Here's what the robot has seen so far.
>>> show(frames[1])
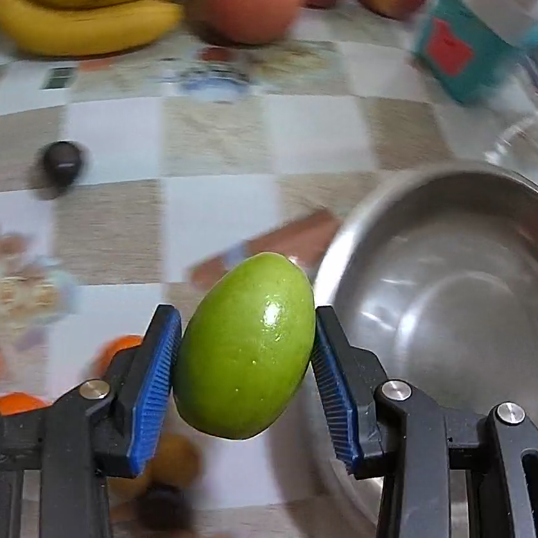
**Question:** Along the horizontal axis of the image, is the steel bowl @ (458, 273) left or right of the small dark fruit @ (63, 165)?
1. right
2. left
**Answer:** 1

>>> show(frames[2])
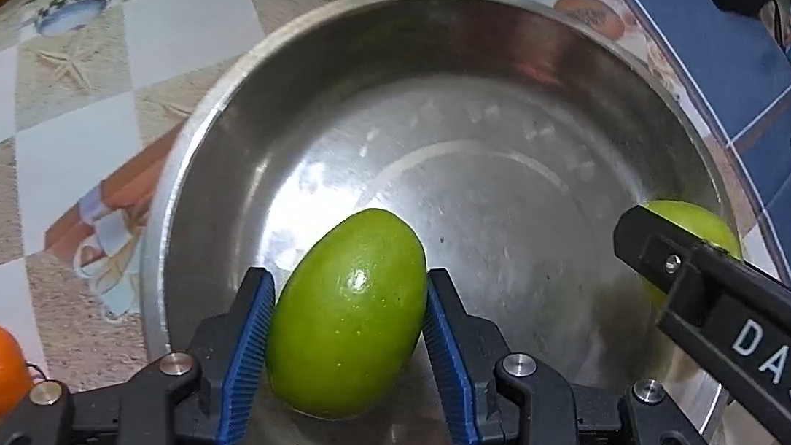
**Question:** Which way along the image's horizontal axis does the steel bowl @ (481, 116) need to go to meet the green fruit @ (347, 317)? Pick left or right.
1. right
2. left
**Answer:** 2

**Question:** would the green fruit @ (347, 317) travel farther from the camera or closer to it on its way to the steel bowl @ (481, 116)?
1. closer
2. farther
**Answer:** 2

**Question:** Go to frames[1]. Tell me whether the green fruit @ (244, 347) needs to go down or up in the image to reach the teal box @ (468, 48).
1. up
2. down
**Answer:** 1

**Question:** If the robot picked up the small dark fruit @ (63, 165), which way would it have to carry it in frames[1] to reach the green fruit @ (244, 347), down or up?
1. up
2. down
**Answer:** 2

